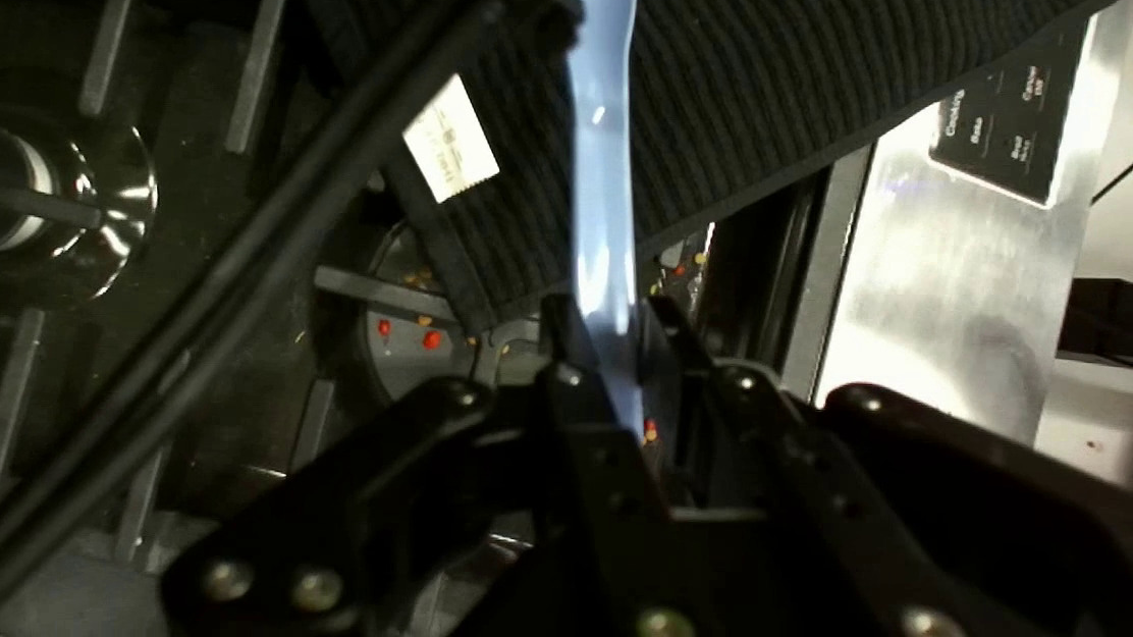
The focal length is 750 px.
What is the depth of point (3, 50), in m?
0.341
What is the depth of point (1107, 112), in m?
0.364
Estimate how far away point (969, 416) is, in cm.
35.0
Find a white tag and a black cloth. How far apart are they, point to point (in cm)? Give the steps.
White tag: pixel (446, 141), depth ≈ 28.1 cm
Black cloth: pixel (827, 8), depth ≈ 28.6 cm
Offset in the image plane ≈ 15.4 cm
Depth offset = 28.6 - 28.1 = 0.5 cm
Distance = √(offset in the image plane² + depth offset²) = √(15.4² + 0.5²) = 15.4 cm
